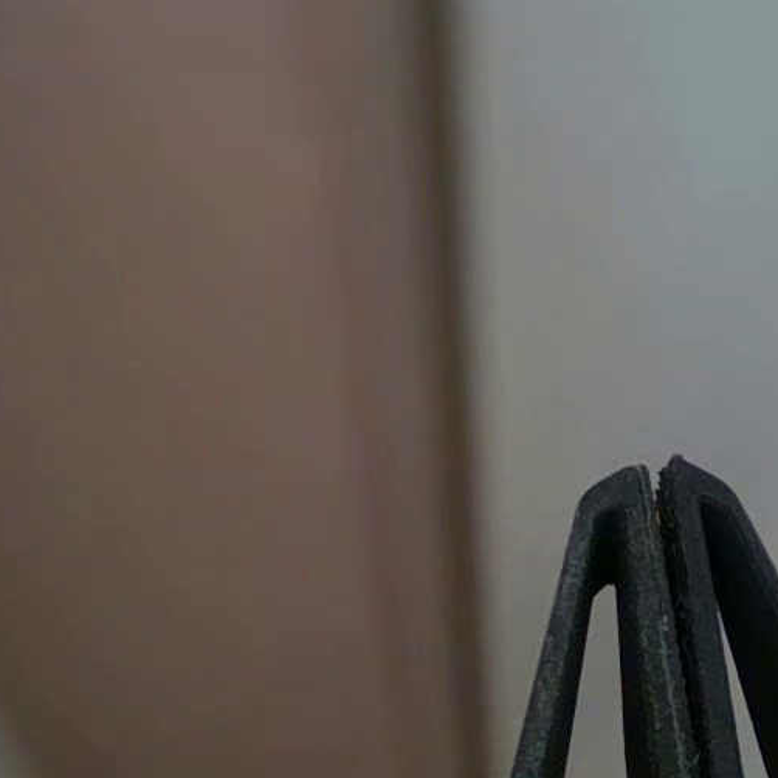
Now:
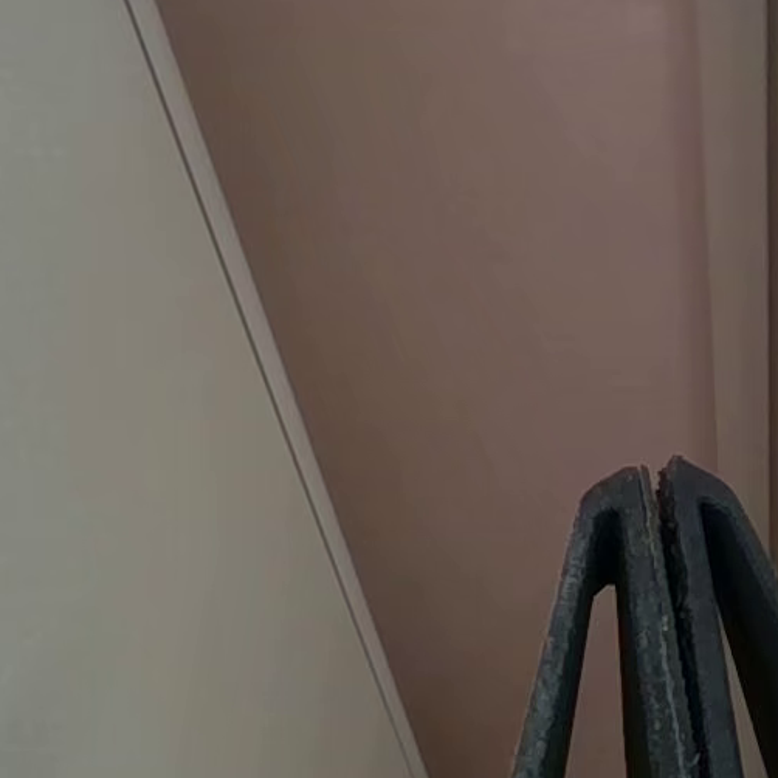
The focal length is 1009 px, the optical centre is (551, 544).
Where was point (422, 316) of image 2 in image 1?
[66, 439]
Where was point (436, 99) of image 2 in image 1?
[62, 215]
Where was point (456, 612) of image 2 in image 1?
[137, 731]
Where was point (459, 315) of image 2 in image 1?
[111, 436]
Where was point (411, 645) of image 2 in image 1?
[87, 768]
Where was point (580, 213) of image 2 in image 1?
[241, 331]
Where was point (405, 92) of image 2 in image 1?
[22, 206]
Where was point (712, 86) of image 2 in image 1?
[374, 210]
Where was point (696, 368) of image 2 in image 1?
[379, 477]
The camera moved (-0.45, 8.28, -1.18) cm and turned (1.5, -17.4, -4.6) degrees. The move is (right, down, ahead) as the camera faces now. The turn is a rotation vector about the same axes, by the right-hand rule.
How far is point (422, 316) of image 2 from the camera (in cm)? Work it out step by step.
Match in image 1: (66, 439)
Lens distortion: small
With the camera's turn undone = (66, 439) rotated by (-1.5, 17.4, 4.6) degrees = (413, 450)
Parallax in y = 450 - 316 = 134 px
Pixels from centre = 450 - 544 = -94 px
Depth = (focal length * move down - pixels from centre * move ahead) / parallax = (1009 * 8.28 - (-94) * (-1.18)) / 134 = (8354.52 - 110.92) / 134 = 8243.6 / 134 = 61.5 cm
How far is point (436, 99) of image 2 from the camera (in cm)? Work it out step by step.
Match in image 1: (62, 215)
Lens distortion: small
With the camera's turn undone = (62, 215) rotated by (-1.5, 17.4, 4.6) degrees = (426, 248)
Parallax in y = 248 - 99 = 149 px
Pixels from centre = 248 - 544 = -296 px
Depth = (focal length * move down - pixels from centre * move ahead) / parallax = (1009 * 8.28 - (-296) * (-1.18)) / 149 = (8354.52 - 349.28) / 149 = 8005.24 / 149 = 53.7 cm
